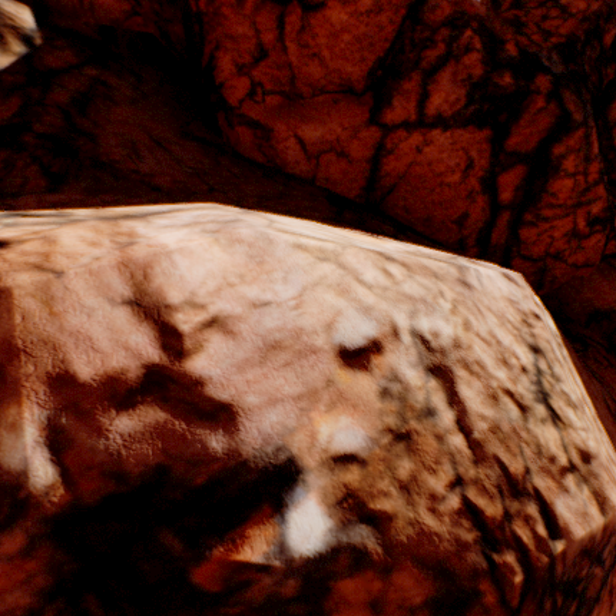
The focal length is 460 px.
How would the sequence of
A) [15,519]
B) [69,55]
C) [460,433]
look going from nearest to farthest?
[15,519], [460,433], [69,55]

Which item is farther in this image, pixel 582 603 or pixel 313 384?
pixel 582 603

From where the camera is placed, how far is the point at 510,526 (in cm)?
372

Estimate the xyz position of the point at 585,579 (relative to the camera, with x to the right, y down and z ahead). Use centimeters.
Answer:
(285, 279, 435)

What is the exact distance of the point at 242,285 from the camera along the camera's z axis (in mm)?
4530

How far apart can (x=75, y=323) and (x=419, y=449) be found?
2971 mm

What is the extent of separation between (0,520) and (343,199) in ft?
29.3

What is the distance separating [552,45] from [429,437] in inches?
431

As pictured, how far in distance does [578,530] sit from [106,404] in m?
4.45

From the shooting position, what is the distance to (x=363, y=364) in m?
4.34

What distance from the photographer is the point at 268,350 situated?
161 inches

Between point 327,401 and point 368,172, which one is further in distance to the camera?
point 368,172

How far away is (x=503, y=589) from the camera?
10.7 feet

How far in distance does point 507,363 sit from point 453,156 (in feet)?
24.0

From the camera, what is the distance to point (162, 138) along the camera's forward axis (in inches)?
394

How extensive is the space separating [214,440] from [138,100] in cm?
993

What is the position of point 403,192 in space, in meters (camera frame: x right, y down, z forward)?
(2.31, -2.72, 11.40)

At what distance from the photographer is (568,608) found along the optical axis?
411 cm

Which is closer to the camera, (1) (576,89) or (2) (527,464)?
(2) (527,464)

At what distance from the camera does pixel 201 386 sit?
364 centimetres

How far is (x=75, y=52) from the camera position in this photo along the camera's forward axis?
1076cm

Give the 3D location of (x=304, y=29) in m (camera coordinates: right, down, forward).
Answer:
(-0.07, -6.06, 10.91)

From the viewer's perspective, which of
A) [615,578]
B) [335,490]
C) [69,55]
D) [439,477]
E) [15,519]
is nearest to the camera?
[15,519]
